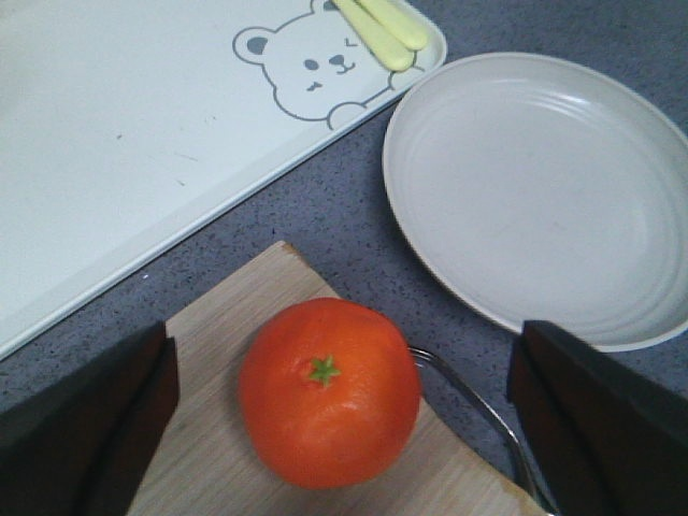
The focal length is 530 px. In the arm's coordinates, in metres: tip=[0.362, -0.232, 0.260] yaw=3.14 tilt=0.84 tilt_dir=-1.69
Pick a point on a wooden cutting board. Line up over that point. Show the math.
Wooden cutting board: at (206, 470)
Spot straight below the gripper: (308, 430)
Gap right in the picture: about -0.036 m
Gap up in the picture: about -0.010 m
Picture right, in the arm's axes = (cos(yaw), sin(yaw)) = (cos(3.14), sin(3.14)) = (-1.000, 0.002)
Picture up, in the arm's axes = (-sin(yaw), cos(yaw)) = (-0.002, -1.000)
Move = gap right * picture right + gap up * picture up = -0.036 * (-1.000, 0.002) + (-0.010) * (-0.002, -1.000) = (0.036, 0.010) m
New position = tip + move = (0.362, -0.232) + (0.036, 0.010) = (0.398, -0.222) m
Distance to move = sqrt(0.036^2 + 0.010^2) = 0.037 m
Lined up before the move (within 0.02 m)? 0.037 >= 0.02, so no
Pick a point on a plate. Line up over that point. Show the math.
Plate: at (535, 176)
Spot straight below the gripper: (308, 430)
Gap right in the picture: about 0.138 m
Gap up in the picture: about 0.158 m
Picture right, in the arm's axes = (cos(yaw), sin(yaw)) = (cos(3.14), sin(3.14)) = (-1.000, 0.002)
Picture up, in the arm's axes = (-sin(yaw), cos(yaw)) = (-0.002, -1.000)
Move = gap right * picture right + gap up * picture up = 0.138 * (-1.000, 0.002) + 0.158 * (-0.002, -1.000) = (-0.138, -0.158) m
New position = tip + move = (0.362, -0.232) + (-0.138, -0.158) = (0.224, -0.390) m
Distance to move = sqrt((-0.138)^2 + (-0.158)^2) = 0.210 m
Lined up before the move (within 0.02 m)? 0.210 >= 0.02, so no
